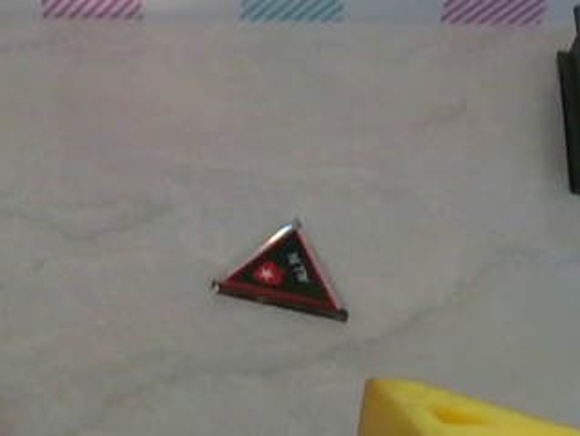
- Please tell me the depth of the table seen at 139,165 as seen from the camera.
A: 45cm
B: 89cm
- A
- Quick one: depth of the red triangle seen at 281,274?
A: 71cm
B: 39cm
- B
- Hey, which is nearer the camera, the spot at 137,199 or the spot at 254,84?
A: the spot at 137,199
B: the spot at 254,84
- A
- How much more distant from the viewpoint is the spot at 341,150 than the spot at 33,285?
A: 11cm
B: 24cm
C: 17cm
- A
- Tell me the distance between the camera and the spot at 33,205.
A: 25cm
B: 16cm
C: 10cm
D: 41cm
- D
